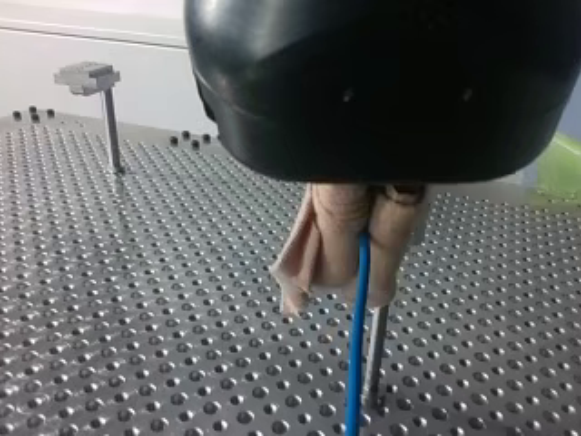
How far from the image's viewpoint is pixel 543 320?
38.9cm

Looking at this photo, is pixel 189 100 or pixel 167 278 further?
pixel 189 100

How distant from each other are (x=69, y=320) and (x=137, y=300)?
44mm

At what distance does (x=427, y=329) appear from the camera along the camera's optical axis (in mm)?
374

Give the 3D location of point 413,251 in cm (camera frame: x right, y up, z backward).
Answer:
(10.7, -2.9, -47.3)

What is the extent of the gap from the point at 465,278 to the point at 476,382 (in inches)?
4.84

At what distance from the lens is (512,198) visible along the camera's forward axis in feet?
1.923

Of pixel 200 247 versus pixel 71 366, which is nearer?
pixel 71 366

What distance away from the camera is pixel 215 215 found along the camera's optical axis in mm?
526

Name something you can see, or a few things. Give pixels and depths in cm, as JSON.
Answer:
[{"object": "thin metal post", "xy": [374, 356], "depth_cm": 29.9}]

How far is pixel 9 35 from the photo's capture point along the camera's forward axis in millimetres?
1304

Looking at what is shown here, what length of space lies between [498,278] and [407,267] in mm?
73

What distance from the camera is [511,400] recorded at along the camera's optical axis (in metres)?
0.313

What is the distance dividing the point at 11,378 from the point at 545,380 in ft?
1.034

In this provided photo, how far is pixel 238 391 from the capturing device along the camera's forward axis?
0.316 metres

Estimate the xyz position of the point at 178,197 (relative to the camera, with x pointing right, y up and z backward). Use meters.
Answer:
(-0.111, 0.021, -0.561)

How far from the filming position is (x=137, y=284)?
416 millimetres

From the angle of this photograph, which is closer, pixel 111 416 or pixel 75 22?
pixel 111 416
